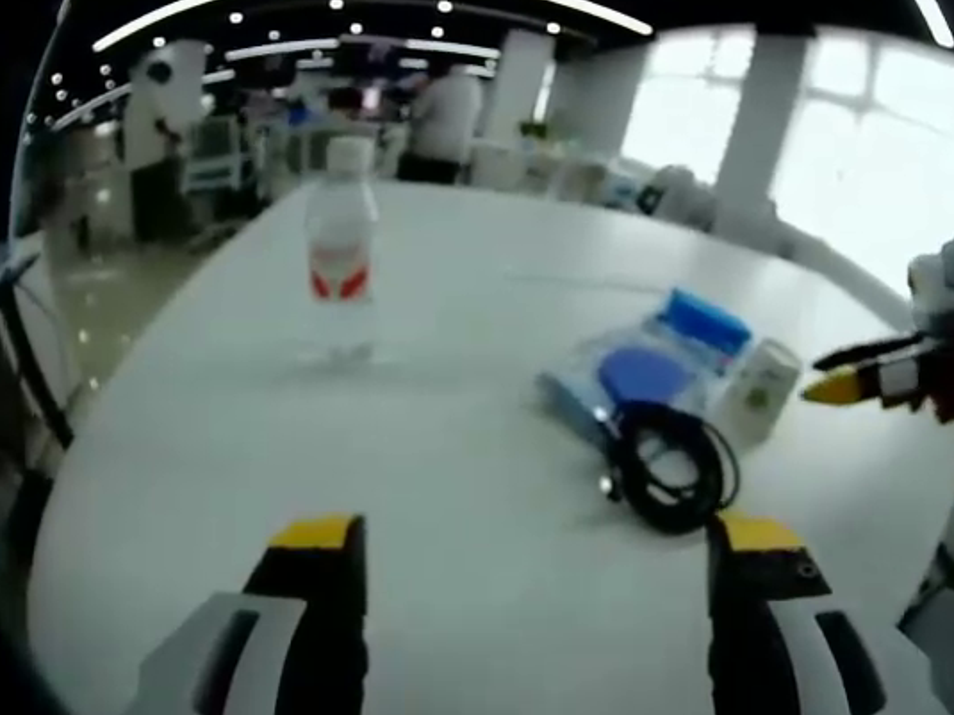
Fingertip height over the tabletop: 3.2 inches.
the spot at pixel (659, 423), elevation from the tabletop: 0.6 inches.
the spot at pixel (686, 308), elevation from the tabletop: 1.1 inches.
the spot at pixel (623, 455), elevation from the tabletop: 1.1 inches.
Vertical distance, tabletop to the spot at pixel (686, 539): 0.0 inches.
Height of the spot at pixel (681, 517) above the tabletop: 0.6 inches.
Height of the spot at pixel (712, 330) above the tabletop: 0.9 inches.
